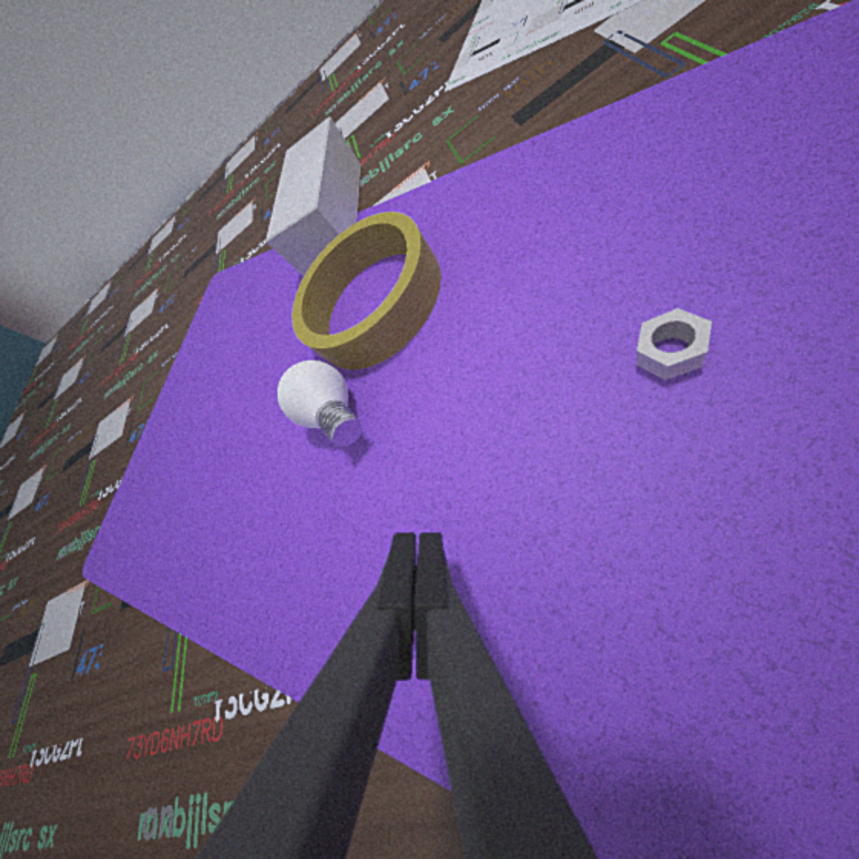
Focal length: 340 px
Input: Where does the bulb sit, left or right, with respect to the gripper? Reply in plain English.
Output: Left, no doubt.
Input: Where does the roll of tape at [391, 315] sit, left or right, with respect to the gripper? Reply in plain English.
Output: Left, no doubt.
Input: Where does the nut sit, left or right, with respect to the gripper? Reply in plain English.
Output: Right, no doubt.
